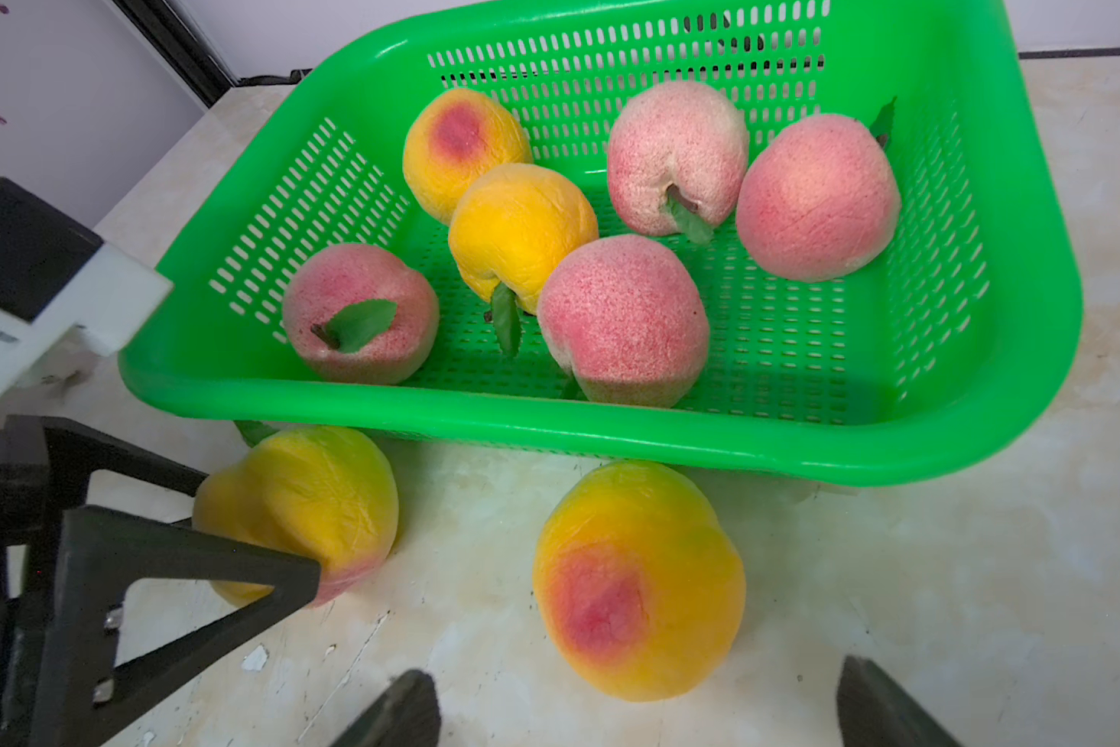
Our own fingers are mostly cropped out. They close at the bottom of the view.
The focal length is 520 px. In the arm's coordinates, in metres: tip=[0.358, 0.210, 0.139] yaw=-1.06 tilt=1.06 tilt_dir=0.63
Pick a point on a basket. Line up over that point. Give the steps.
Basket: at (634, 443)
Spot straight below the gripper: (708, 737)
Offset right in the picture ≈ -0.008 m
Offset up in the picture ≈ 0.066 m
Picture right, in the arm's axes = (cos(yaw), sin(yaw)) = (cos(-1.06), sin(-1.06)) = (0.489, -0.872)
Picture up, in the arm's axes = (-sin(yaw), cos(yaw)) = (0.872, 0.489)
Move = offset right × picture right + offset up × picture up = -0.008 × (0.489, -0.872) + 0.066 × (0.872, 0.489) = (0.054, 0.039) m
Target = tip + move = (0.358, 0.210) + (0.054, 0.039) = (0.412, 0.249) m
Distance to move = √(0.054² + 0.039²) = 0.067 m
Lined up before the move (within 0.02 m)? 0.067 ≥ 0.02, so no
